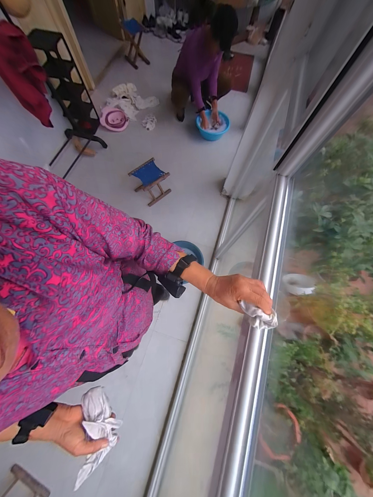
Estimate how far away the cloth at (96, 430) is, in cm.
38.7
